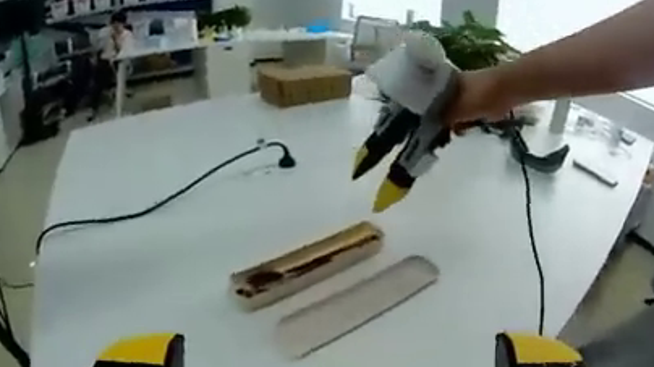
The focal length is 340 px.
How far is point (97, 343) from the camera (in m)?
0.296
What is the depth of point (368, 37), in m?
3.236
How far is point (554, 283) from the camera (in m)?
0.458
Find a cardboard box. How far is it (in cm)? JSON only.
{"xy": [287, 88], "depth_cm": 106.7}
